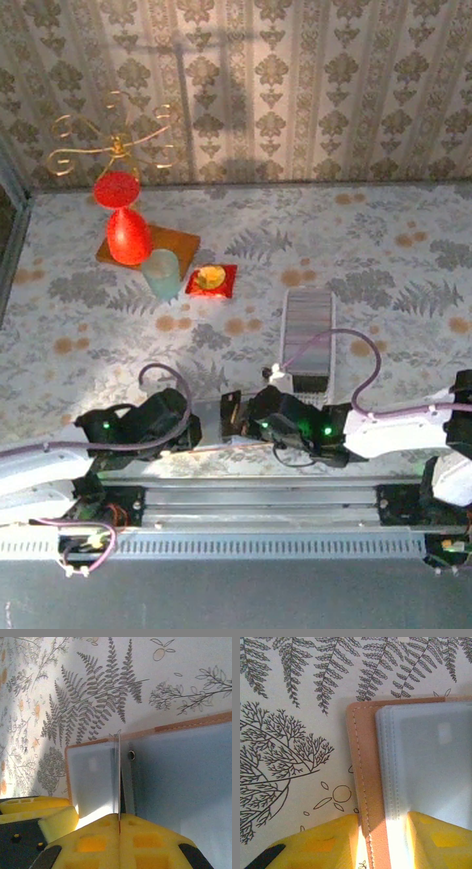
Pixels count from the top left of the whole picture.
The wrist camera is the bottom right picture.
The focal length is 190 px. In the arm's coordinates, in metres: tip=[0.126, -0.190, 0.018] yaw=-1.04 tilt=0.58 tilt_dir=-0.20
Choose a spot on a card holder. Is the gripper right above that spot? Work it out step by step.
Card holder: at (365, 782)
Where the gripper would land: (382, 822)
Error right in the picture: about -0.008 m
Error up in the picture: about 0.021 m
Picture right, in the arm's axes = (cos(yaw), sin(yaw)) = (cos(-1.04), sin(-1.04)) = (0.506, -0.862)
Picture up, in the arm's axes = (-sin(yaw), cos(yaw)) = (0.862, 0.506)
Move = error right * picture right + error up * picture up = -0.008 * (0.506, -0.862) + 0.021 * (0.862, 0.506) = (0.014, 0.018) m
Goal = tip + move = (0.126, -0.190) + (0.014, 0.018) = (0.140, -0.172) m
Distance to move = sqrt(0.014^2 + 0.018^2) = 0.023 m
Lined up (within 0.02 m)? 0.023 >= 0.02, so no
